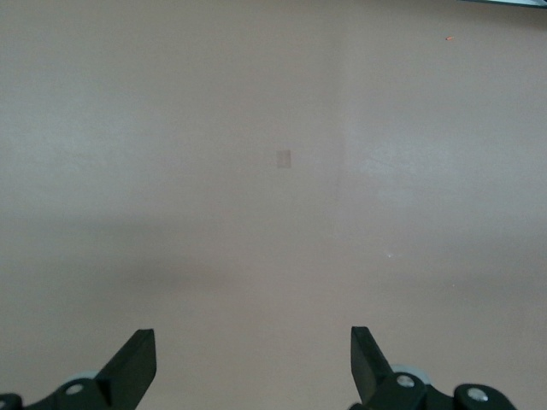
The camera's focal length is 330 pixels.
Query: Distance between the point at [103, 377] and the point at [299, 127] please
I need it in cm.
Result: Close to 48.0 cm.
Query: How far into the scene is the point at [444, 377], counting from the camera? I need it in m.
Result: Depth: 0.591 m.
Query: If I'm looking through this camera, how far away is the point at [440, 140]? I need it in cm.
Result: Around 55.4 cm.
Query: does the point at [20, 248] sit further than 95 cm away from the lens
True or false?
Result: False
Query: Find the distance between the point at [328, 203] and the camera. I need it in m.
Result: The camera is 0.557 m from the point at [328, 203].
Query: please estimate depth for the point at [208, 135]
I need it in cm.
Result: 54.0 cm or so.
